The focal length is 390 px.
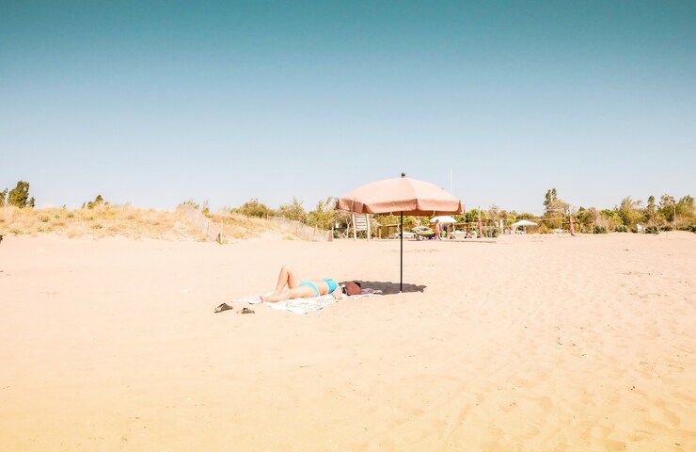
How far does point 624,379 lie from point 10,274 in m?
14.1

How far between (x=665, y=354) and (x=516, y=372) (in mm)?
1929

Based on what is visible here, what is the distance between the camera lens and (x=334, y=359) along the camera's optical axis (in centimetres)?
446

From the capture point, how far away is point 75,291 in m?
8.52

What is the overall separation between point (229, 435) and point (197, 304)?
4941mm

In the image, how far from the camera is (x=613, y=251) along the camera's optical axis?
52.6 ft

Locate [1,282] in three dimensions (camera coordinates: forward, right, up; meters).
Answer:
(9.37, -8.42, -1.38)

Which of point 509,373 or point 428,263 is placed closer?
point 509,373

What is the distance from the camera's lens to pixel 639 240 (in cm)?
2323

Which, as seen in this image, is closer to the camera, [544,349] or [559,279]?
[544,349]

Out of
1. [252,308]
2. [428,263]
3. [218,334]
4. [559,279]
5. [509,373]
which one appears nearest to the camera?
[509,373]

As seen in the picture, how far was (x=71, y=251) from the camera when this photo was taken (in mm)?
16312

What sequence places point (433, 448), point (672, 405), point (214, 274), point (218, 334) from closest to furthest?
point (433, 448), point (672, 405), point (218, 334), point (214, 274)

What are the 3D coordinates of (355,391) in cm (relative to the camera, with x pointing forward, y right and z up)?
(361, 7, -155)

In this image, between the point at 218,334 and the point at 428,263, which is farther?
the point at 428,263

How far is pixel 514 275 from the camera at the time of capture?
34.5 ft

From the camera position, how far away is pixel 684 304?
22.0ft

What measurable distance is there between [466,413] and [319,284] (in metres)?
5.04

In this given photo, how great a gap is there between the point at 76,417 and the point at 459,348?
13.0 feet

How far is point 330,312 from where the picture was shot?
6891 mm

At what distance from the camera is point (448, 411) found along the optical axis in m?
3.23

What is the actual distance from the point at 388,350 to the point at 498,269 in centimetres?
803

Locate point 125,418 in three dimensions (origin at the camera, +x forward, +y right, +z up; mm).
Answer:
(3045, -1757, -1519)
